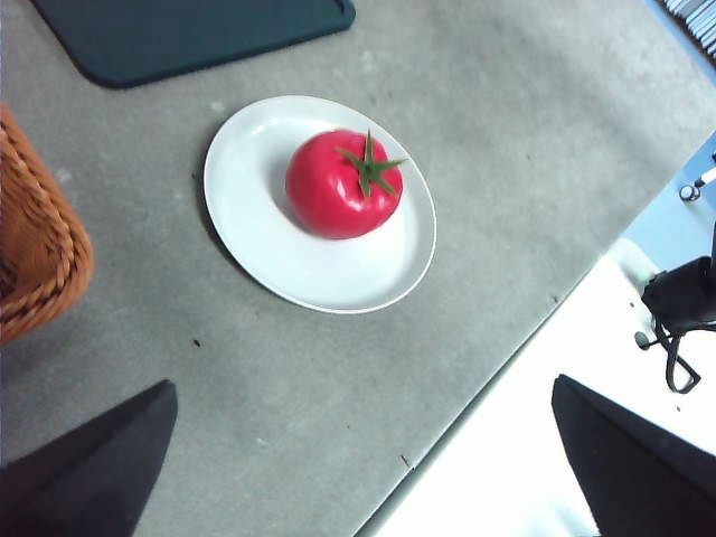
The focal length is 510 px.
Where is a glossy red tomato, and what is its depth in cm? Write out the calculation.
Pixel: (338, 185)
Opposite edges: (285, 184), (402, 184)
Apparent size = 402 − 285 = 117 px
Physical size ≈ 8.3 cm
Depth = focal length × physical size ÷ apparent size = 510 × 8.3 ÷ 117 = 36.2 cm
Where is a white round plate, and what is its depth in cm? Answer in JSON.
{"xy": [258, 235], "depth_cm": 36.6}
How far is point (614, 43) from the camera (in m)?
0.74
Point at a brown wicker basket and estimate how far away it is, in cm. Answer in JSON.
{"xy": [34, 239], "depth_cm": 25.9}
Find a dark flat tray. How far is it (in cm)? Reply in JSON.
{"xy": [180, 34], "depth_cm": 40.2}
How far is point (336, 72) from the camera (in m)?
0.47
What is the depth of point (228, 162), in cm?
37.3
